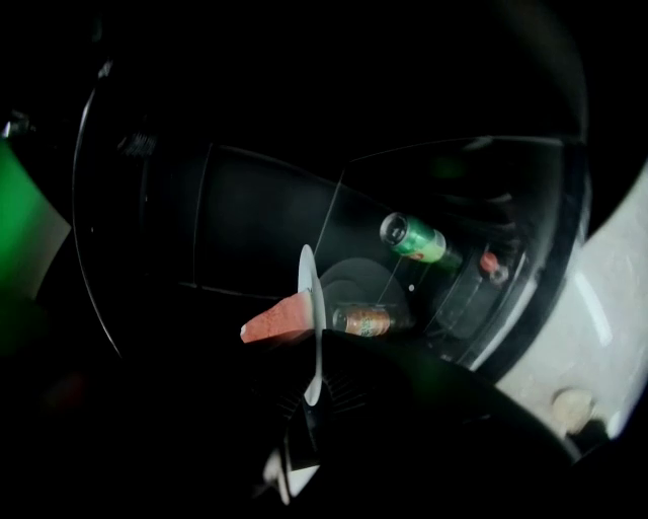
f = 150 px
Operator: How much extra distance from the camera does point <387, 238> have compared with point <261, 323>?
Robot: about 9.5 centimetres
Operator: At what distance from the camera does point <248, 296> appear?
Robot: about 29.9 centimetres
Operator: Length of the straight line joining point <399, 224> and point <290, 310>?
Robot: about 18.8 centimetres
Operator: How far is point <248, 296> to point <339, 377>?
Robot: about 27.6 centimetres
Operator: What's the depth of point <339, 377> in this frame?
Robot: about 8.1 centimetres
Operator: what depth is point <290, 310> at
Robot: about 13.6 centimetres
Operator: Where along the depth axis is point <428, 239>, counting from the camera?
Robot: about 21.1 centimetres
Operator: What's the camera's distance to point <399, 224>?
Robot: about 20.9 centimetres
